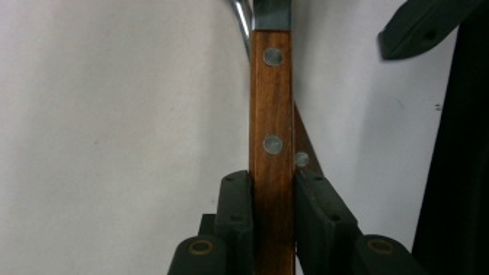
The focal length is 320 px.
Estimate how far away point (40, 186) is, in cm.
13.5
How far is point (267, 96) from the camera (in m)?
0.088
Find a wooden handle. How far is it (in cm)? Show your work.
Position in the image: (272, 166)
Opposite edges: (253, 181), (291, 181)
Size in pixels = 291 - 253 = 38 px
Physical size: about 1.1 cm
Distance from the camera = focal length * physical size / size in pixels = 320 * 1.1 / 38 = 9.3 cm
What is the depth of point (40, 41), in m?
0.138
